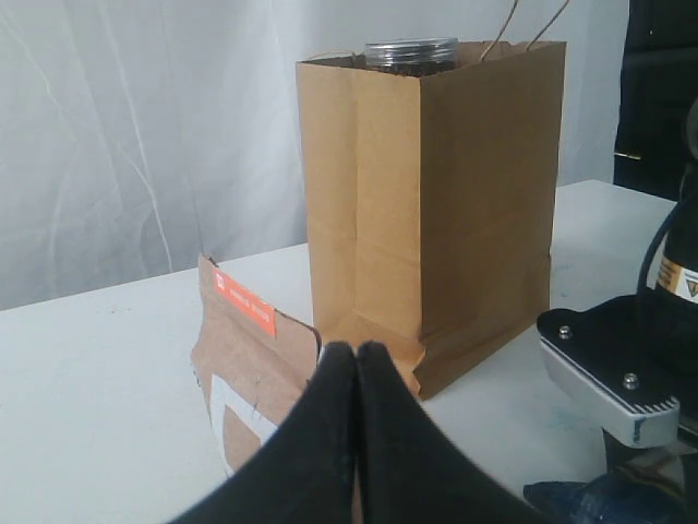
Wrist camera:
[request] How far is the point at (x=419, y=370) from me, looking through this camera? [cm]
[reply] 42.6 centimetres
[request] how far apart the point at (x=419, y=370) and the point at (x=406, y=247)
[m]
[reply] 0.107 metres
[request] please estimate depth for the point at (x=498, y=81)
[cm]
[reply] 37.2 centimetres
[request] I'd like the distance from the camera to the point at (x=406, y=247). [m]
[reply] 0.386 metres
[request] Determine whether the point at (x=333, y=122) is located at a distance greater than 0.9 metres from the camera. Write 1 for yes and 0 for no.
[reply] 0
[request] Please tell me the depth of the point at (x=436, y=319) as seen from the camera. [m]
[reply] 0.411 metres
